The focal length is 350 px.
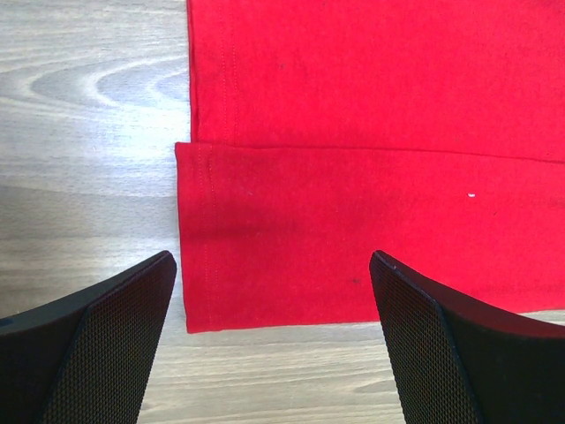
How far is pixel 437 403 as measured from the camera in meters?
0.086

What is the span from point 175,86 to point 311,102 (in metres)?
0.083

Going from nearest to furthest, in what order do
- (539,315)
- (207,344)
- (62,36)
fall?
(62,36) < (207,344) < (539,315)

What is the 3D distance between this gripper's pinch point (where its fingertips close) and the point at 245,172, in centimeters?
8.3

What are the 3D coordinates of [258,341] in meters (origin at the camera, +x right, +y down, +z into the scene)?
(-0.019, 0.087, 0.243)

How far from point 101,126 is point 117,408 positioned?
6.41 inches

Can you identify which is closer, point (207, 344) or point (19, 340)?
point (19, 340)

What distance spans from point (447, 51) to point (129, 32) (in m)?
0.195

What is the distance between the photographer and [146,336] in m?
0.119

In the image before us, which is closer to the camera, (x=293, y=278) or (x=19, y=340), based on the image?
(x=19, y=340)

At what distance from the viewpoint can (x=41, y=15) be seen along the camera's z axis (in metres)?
0.189

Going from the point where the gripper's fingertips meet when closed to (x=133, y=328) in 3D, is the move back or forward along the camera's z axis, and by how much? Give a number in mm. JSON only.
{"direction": "back", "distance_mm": 40}

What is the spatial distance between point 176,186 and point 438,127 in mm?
175

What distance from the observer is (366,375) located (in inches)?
10.20

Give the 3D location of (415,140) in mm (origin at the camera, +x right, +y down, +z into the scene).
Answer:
(86, -51, 228)

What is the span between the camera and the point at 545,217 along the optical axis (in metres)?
0.247

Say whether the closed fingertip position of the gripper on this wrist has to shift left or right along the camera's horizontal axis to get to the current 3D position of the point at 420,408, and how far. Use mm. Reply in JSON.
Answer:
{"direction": "right", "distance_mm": 44}

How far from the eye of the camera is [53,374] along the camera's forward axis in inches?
2.84

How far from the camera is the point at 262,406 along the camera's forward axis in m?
0.253

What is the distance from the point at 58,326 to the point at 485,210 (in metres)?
0.254

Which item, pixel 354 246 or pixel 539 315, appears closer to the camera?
pixel 354 246

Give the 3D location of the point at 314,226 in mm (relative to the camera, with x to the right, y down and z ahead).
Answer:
(20, 6, 230)

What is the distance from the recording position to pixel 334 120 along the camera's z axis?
0.219m

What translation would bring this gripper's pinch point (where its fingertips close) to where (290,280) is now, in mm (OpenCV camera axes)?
(10, 27, 86)

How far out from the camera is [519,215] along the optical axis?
245 mm

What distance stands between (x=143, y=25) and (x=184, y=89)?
0.134ft

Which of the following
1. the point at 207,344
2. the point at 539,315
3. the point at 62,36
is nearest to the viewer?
the point at 62,36
